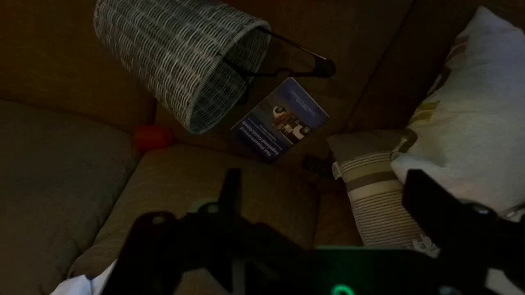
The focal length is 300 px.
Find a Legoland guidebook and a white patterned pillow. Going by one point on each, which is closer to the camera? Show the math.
Legoland guidebook: pixel (282, 119), depth ≈ 82.6 cm
White patterned pillow: pixel (467, 110), depth ≈ 55.4 cm
Compare the depths: 55.4 < 82.6
Closer to the camera: white patterned pillow
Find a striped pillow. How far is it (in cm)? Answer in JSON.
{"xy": [377, 197], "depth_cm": 70.7}
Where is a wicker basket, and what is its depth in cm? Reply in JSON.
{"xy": [176, 49], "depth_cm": 55.3}
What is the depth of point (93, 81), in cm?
83.6
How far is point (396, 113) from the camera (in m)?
0.779
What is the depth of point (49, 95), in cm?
87.6
